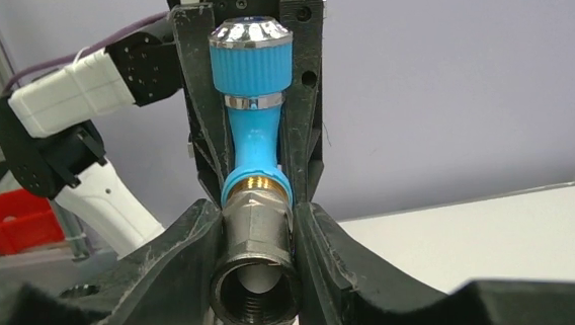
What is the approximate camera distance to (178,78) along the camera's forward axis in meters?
0.337

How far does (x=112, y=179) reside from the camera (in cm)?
51.8

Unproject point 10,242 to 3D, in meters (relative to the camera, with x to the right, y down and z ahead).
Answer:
(-0.541, 0.156, 0.821)

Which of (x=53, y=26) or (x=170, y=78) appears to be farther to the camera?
(x=53, y=26)

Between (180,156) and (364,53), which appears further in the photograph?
(180,156)

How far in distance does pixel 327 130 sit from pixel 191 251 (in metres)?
0.693

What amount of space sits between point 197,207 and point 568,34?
2.694 ft

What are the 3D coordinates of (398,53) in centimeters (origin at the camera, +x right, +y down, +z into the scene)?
(18.0, -17.9, 72.0)

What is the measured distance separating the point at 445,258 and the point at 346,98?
31.3cm

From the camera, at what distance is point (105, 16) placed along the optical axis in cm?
60.9

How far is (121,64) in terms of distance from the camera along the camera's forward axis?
35.1cm

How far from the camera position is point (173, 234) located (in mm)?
105

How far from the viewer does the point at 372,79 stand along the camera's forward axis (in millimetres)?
739

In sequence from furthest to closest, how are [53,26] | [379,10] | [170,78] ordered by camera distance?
1. [379,10]
2. [53,26]
3. [170,78]

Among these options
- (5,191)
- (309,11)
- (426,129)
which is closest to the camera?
(309,11)

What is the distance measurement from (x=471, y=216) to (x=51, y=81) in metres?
0.716

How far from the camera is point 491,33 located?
724 millimetres

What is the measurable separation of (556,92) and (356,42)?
389 millimetres

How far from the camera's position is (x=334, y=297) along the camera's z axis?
7.5 cm

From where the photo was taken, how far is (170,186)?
80.5cm

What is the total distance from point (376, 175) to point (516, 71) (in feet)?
0.988

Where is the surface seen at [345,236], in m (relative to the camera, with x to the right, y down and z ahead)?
(0.014, 0.018, 0.106)

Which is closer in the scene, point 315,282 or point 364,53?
point 315,282
